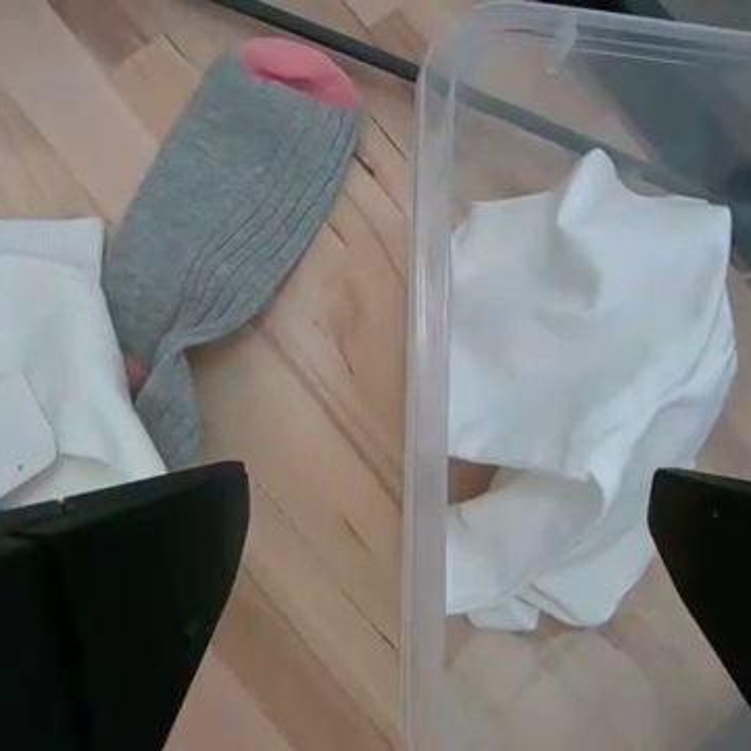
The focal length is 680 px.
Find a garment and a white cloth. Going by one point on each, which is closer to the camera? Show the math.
Garment: at (236, 195), depth: about 34.4 cm
White cloth: at (589, 309), depth: about 27.9 cm
Depths: 27.9 < 34.4
Closer to the camera: white cloth
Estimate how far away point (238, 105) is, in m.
0.348
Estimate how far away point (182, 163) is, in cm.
34.5
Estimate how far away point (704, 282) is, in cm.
26.6
